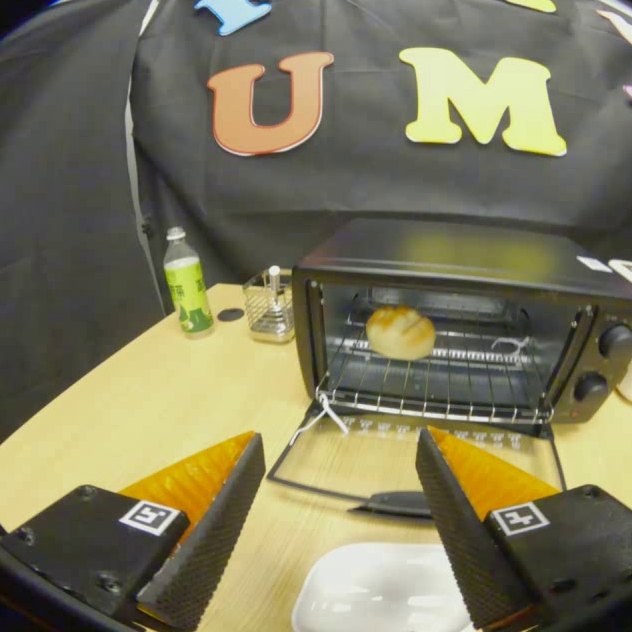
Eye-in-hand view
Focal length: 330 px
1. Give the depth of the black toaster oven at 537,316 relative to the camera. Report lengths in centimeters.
34.7 cm
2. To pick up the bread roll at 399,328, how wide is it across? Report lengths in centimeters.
7.0 cm
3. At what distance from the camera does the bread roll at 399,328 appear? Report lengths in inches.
12.9 in
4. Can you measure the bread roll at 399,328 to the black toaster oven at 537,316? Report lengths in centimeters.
17.9 cm
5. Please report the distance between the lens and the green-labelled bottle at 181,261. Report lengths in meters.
0.453 m
